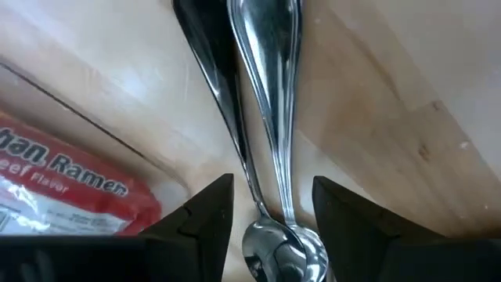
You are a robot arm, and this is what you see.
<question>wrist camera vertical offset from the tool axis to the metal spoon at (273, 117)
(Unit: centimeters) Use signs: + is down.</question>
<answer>-3.2</answer>
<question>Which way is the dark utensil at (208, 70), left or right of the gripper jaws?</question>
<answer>left</answer>
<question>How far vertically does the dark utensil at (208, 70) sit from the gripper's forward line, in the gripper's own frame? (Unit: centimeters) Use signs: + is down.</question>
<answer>-4.8</answer>
